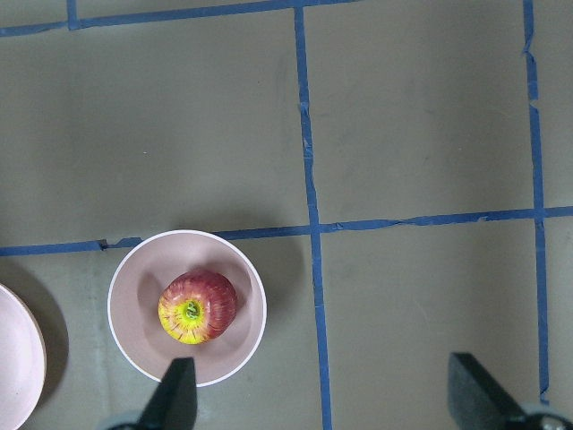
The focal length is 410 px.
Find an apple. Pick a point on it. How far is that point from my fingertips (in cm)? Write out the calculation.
Where the fingertips would meet: pixel (319, 367), depth ≈ 16.0 cm
Apple: pixel (198, 304), depth ≈ 38.9 cm
Forward = object depth - fingertip depth = 38.9 - 16.0 = 22.9 cm
Right of the fingertips ≈ -9.9 cm
Down from the fingertips ≈ 2.6 cm
Total distance = sqrt(forward^2 + right^2 + down^2) = sqrt(22.9^2 + (-9.9)^2 + 2.6^2) = 25.1 cm
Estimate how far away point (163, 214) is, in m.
0.451
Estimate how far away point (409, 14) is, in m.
0.425
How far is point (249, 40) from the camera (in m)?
0.433
